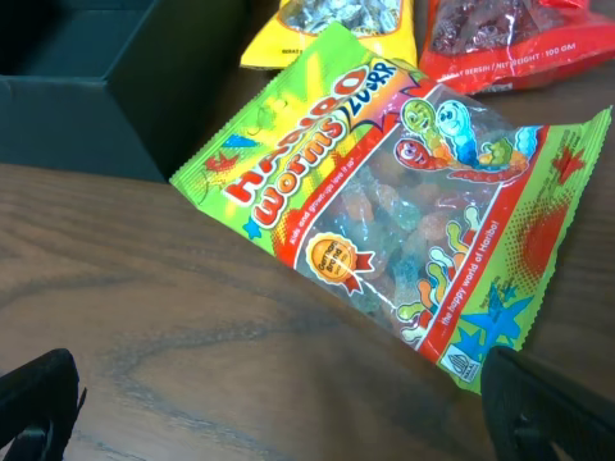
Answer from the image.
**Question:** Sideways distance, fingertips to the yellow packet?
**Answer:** right: 0.4 in

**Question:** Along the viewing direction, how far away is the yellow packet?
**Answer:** 10.6 in

